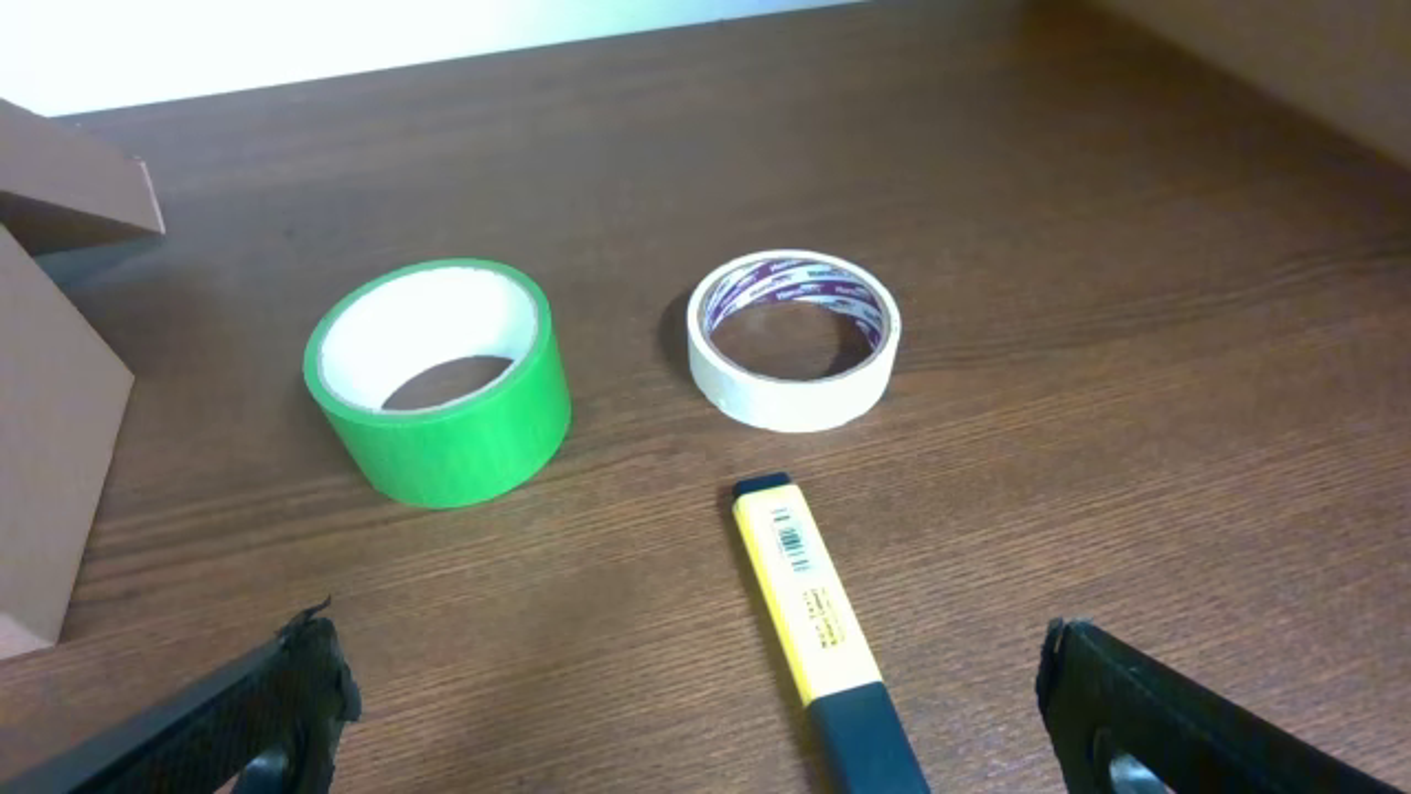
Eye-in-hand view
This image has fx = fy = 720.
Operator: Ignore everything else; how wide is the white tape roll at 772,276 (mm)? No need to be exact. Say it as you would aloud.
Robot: Eighty-five millimetres
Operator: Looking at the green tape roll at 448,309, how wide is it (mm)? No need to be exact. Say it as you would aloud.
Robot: Eighty millimetres
